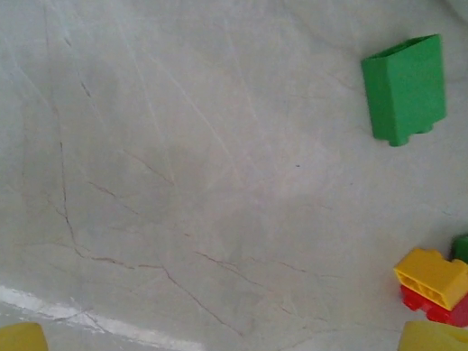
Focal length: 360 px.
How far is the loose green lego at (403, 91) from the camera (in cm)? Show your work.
Physical size: about 3.5 cm
Edges: (366, 98), (444, 85)
Size in the image = sqrt((444 - 366)^2 + (98 - 85)^2) = 79 px
Distance from the camera = focal length * physical size / size in the image = 360 * 3.5 / 79 = 15.9 cm
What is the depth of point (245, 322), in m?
0.177
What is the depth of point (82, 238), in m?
0.136
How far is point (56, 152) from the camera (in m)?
0.124
